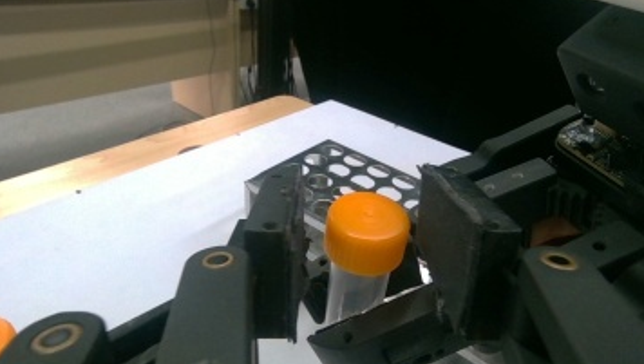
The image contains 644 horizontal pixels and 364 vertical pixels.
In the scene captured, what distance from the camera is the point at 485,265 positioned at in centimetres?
7.1

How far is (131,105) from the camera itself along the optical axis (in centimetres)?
220.3

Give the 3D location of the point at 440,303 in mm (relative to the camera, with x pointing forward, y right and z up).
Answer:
(102, 31, -32)

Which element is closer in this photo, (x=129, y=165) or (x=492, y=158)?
(x=492, y=158)

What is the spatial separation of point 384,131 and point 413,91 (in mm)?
694

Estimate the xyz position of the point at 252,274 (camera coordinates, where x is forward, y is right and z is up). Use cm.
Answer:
(7.7, -1.4, -1.8)

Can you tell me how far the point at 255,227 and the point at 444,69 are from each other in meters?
1.126

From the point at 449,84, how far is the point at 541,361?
44.22 inches

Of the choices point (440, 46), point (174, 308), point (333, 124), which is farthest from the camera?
point (440, 46)

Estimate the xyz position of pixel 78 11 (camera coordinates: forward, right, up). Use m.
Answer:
(1.294, -0.800, 0.559)

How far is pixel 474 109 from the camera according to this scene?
1070mm

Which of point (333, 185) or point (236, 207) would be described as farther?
point (236, 207)

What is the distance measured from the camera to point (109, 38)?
1.391 metres

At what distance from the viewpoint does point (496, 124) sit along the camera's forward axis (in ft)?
3.384

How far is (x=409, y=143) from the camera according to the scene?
0.531 meters

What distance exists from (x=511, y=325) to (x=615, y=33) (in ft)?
0.311

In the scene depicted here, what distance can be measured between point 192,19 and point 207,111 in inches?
19.74

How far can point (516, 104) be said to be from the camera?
3.229 feet

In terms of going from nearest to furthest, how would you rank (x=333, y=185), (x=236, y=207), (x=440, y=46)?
(x=333, y=185) < (x=236, y=207) < (x=440, y=46)

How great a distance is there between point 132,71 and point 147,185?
129.4cm

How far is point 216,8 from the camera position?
5.289 feet

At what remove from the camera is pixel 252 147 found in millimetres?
489

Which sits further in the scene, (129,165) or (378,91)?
(378,91)
